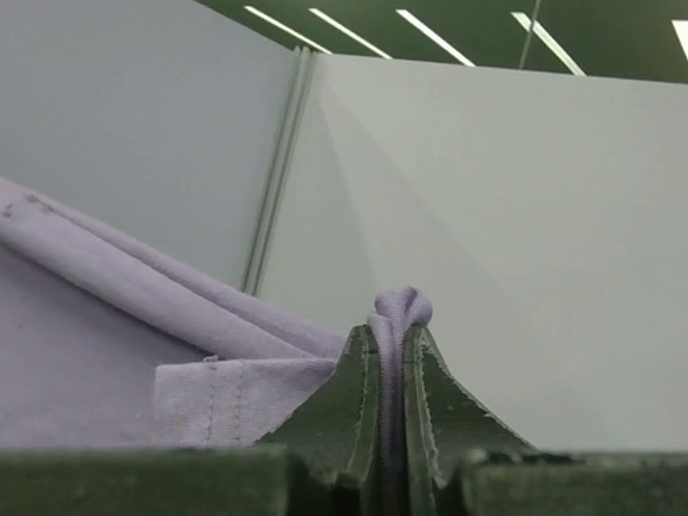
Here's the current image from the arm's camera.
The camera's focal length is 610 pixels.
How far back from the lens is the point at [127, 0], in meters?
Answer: 0.919 meters
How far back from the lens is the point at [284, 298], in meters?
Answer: 1.122 meters
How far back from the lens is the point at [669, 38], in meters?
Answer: 2.667 meters
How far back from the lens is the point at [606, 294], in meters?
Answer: 0.789 meters
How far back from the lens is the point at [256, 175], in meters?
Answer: 1.132 meters
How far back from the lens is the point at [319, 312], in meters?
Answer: 1.074 meters
